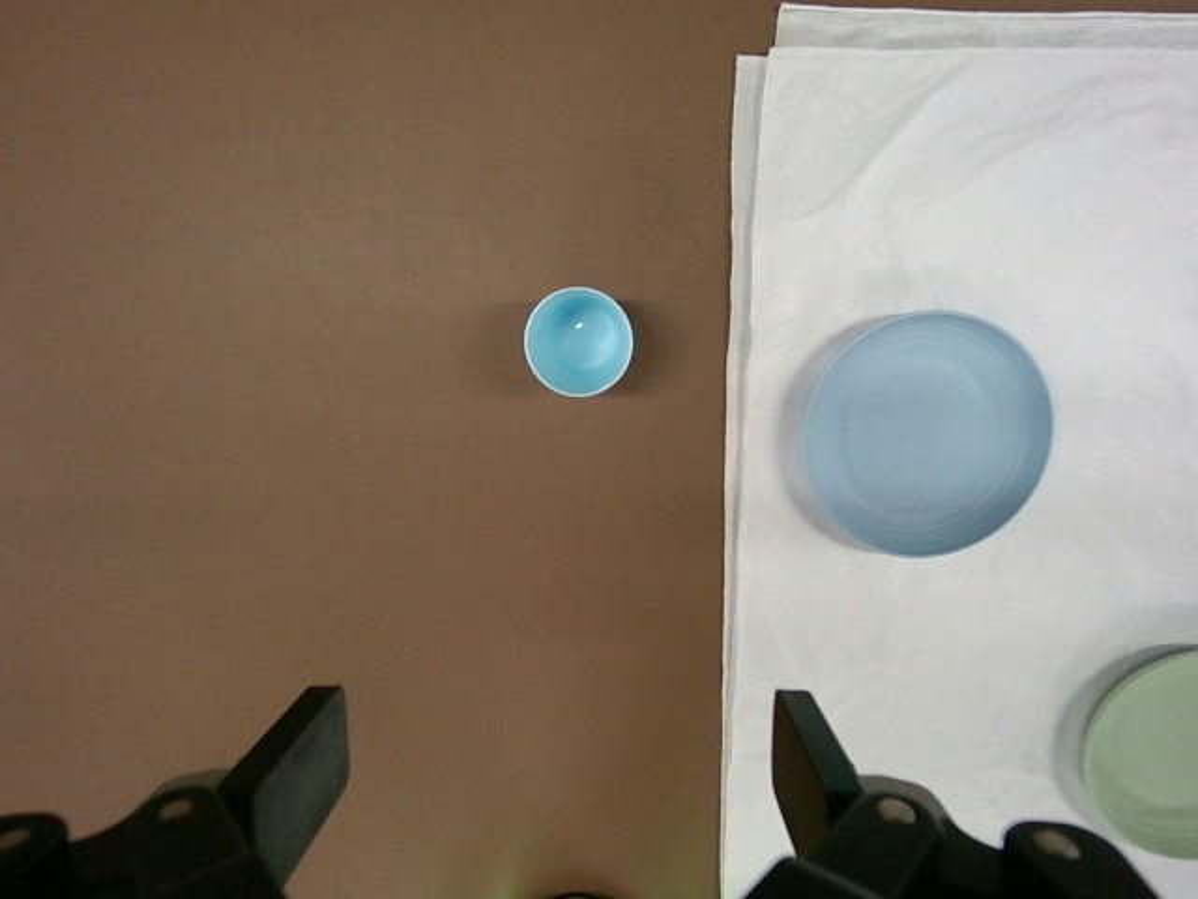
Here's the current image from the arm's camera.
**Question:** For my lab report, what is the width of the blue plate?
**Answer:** Something like 20 centimeters.

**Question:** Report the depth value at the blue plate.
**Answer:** About 59 centimeters from the camera.

